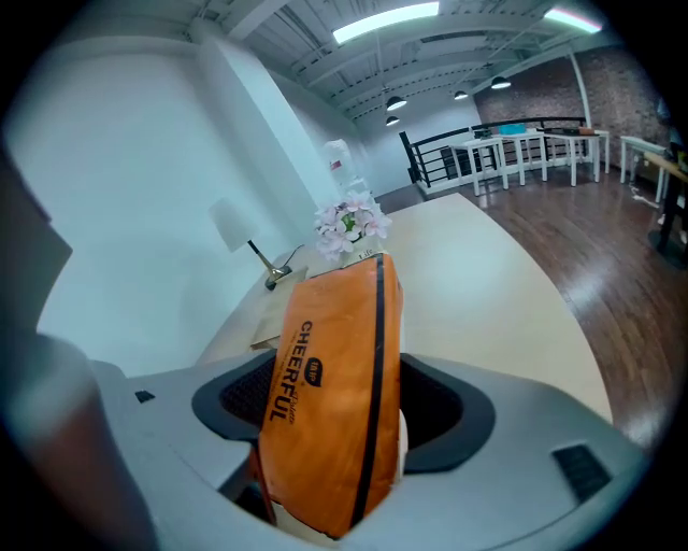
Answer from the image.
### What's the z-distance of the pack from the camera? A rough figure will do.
It's 10 cm away.

